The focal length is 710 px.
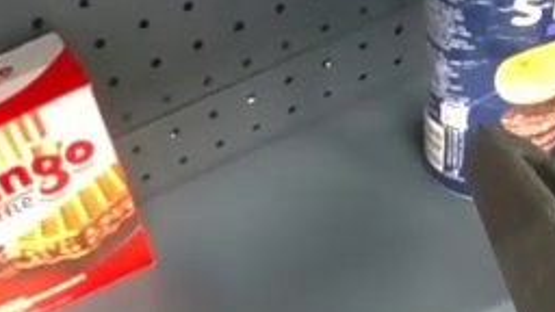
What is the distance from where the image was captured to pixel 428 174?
43.0 centimetres

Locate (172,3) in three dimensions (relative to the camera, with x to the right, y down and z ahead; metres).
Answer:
(-0.053, -0.077, 0.358)

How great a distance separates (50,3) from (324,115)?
0.653ft

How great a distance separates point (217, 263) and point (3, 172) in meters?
0.139

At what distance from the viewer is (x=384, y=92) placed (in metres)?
0.479

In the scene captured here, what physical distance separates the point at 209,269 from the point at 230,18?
136 mm

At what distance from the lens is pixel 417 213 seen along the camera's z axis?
0.410m

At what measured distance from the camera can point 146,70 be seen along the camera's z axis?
1.230 feet

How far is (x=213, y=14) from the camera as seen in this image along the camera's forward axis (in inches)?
14.74

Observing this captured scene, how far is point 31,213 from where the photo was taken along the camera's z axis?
0.322 meters

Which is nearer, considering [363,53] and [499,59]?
[499,59]

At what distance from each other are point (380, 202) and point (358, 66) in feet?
0.290

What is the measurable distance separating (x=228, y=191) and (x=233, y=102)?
0.053 meters

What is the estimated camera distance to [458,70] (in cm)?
35.0

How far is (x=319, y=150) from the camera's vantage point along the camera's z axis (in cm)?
44.8

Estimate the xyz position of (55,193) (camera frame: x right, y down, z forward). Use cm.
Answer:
(-10.4, 1.7, 32.3)

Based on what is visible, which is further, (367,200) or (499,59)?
(367,200)

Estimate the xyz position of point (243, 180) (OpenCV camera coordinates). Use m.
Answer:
(-0.021, 0.015, 0.435)

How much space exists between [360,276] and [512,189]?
27.4cm

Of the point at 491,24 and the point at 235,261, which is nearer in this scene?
the point at 491,24

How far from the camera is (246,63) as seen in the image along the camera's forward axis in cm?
40.8
